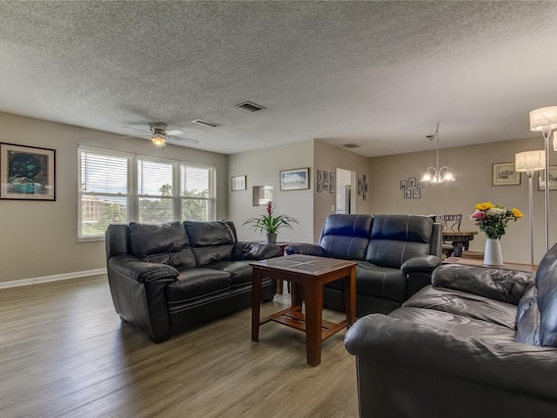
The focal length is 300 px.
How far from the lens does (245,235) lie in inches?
278

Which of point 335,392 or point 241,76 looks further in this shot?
point 241,76

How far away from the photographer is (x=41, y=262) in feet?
14.8

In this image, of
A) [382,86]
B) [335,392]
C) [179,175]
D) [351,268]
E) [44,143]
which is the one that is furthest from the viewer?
[179,175]

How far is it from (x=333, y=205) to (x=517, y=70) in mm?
3882

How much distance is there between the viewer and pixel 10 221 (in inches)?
167

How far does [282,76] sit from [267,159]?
3.58 meters

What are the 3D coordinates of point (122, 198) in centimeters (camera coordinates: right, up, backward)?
(-291, 19, -551)

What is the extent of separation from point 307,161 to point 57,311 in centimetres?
450

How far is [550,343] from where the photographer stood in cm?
101

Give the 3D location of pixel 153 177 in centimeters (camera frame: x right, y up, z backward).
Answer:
(-251, 64, -597)

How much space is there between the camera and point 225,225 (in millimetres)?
4020

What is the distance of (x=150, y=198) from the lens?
5.91 m

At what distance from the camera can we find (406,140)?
596 cm

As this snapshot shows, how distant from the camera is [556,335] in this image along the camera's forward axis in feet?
3.26

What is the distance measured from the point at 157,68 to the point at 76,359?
257cm

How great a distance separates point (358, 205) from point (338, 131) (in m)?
2.74

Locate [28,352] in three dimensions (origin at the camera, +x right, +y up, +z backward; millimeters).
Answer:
(-1941, -1116, -2293)

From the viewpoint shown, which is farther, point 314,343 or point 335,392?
point 314,343

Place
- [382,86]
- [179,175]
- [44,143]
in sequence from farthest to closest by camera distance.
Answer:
[179,175], [44,143], [382,86]

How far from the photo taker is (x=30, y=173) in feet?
14.4

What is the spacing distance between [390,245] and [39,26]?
375 cm

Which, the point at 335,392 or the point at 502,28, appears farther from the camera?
the point at 502,28
